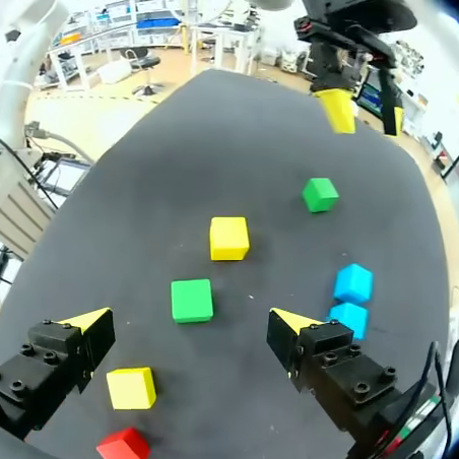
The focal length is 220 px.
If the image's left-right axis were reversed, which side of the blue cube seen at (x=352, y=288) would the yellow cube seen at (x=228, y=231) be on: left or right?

right

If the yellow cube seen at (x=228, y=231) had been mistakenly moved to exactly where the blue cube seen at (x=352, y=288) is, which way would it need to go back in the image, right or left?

left

